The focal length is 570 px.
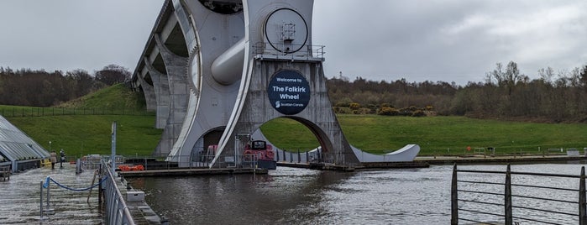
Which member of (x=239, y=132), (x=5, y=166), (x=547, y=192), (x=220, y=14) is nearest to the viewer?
(x=547, y=192)

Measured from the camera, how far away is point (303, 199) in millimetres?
19094

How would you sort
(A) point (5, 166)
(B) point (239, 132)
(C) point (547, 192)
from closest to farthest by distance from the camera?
(C) point (547, 192) < (A) point (5, 166) < (B) point (239, 132)

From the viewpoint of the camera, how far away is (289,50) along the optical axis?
1479 inches

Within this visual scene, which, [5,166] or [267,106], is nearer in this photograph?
[5,166]

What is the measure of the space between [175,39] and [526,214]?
49273 millimetres

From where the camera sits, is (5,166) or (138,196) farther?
(5,166)

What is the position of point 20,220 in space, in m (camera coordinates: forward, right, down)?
(12.37, -5.91, 2.34)

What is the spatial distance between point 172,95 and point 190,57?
9.79 metres

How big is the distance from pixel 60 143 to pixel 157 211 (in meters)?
55.3

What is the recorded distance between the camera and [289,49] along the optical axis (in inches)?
1479

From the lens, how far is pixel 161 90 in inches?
3041

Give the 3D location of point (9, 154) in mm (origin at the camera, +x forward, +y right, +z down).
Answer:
(31953, -15890, 2327)

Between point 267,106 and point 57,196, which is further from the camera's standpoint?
point 267,106

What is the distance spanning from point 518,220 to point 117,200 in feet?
31.3

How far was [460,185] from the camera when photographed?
24.2 m

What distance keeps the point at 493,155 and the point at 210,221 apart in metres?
46.4

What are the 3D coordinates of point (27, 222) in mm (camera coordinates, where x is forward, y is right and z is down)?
(12023, -5608, 2326)

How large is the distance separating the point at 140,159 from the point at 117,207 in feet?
146

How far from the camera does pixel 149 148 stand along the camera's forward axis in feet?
222

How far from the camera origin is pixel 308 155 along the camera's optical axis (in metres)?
46.9

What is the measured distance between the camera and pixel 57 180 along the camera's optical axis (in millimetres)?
25141

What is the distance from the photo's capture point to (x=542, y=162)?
46125 millimetres
